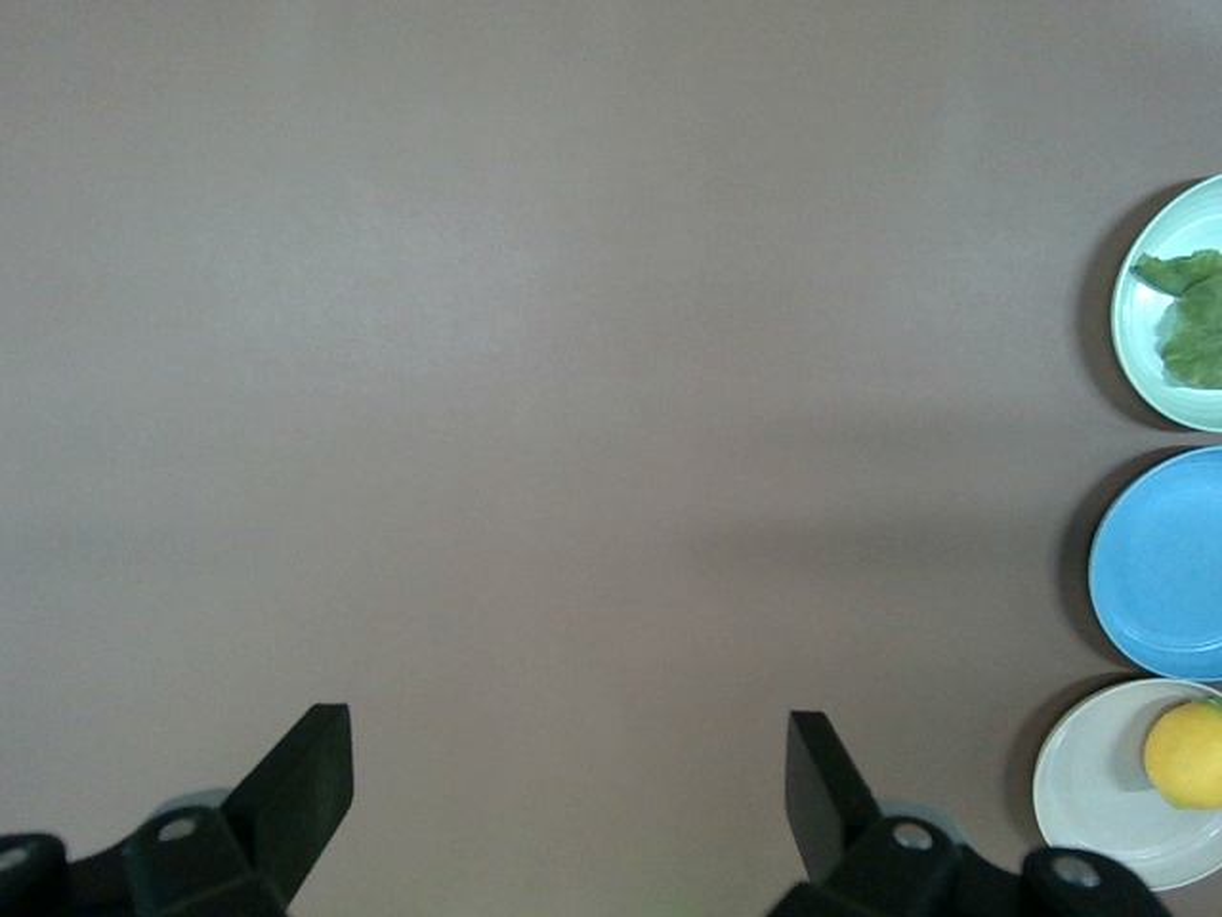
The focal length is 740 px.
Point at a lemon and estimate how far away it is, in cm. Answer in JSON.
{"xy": [1182, 751], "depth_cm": 60.0}
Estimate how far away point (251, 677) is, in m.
0.651
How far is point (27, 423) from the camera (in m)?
0.619
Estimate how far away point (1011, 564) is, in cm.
62.0
